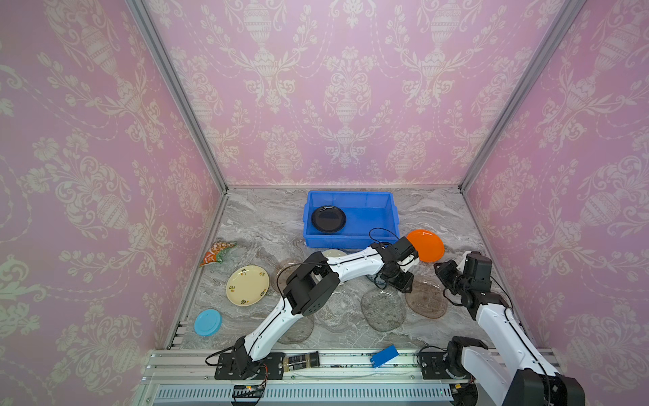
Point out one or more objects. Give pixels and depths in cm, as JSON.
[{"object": "green red snack packet", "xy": [218, 251], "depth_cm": 98.0}, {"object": "blue card on rail", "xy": [379, 358], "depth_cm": 75.0}, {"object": "black cylinder on rail", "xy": [311, 359], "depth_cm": 73.7}]
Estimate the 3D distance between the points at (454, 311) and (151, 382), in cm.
97.0
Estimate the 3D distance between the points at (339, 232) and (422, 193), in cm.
46.6
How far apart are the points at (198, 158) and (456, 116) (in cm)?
106.8
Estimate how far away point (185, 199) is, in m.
0.96
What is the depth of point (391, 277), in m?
0.80
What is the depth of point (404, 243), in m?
0.76
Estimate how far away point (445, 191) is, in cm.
121.8
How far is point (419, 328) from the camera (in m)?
0.83
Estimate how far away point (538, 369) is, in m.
0.43
